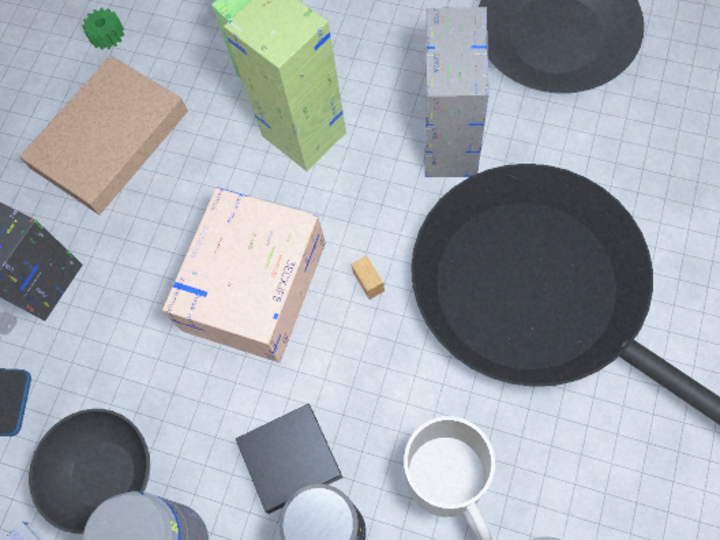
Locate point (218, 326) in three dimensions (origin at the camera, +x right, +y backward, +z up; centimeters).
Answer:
(-13.7, -79.9, -5.5)

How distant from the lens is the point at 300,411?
2.679 feet

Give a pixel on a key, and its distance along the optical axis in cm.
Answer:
(0, 319), 89.3 cm

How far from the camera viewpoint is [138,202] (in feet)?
3.073

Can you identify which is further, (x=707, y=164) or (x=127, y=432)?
(x=707, y=164)

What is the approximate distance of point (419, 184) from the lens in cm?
92.1

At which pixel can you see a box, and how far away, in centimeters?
(456, 90), 76.8 centimeters

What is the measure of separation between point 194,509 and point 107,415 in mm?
127

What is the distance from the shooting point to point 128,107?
0.948 metres

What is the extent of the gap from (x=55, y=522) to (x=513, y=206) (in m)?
0.563

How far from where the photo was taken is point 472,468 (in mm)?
803

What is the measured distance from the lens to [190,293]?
32.00 inches

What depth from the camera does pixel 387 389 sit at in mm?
840

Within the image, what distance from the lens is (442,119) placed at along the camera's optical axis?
31.76 inches

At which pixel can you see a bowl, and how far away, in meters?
(86, 467), 0.829 meters

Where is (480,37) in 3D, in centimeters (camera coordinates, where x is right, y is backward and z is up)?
(11.5, -78.7, 22.2)

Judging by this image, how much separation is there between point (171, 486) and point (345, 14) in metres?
0.588

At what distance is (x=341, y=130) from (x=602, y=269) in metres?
0.325
